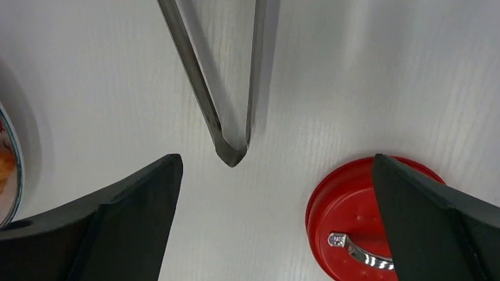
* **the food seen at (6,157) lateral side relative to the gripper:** left
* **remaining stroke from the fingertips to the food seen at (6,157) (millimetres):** 51
